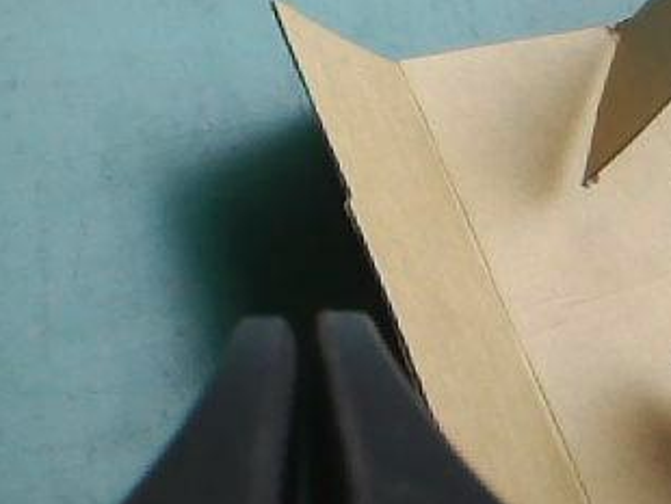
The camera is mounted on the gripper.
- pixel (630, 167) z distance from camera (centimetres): 38.9
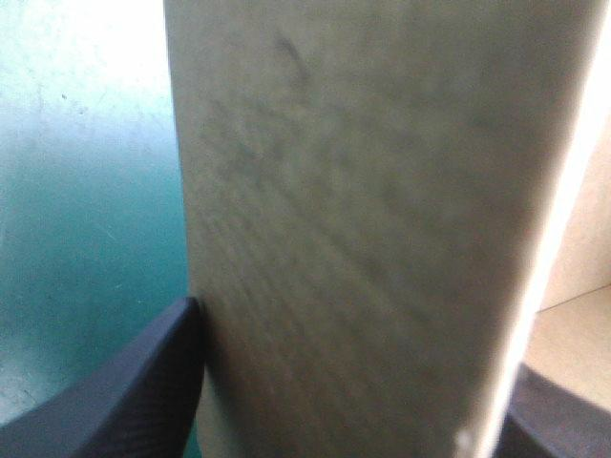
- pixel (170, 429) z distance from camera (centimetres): 9.4
